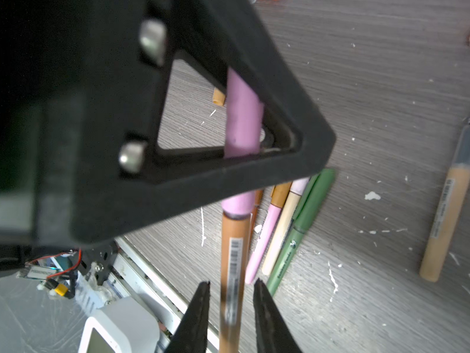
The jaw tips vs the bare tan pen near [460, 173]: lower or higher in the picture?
Lower.
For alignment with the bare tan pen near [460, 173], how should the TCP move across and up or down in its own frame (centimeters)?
Right: 16.3 centimeters and up: 2.7 centimeters.
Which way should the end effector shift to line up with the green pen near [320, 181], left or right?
Right.
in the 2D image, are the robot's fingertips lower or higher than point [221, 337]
Higher.
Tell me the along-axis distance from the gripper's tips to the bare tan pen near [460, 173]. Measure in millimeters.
64 millimeters.
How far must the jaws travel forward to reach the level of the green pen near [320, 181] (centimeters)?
9.1 centimeters.
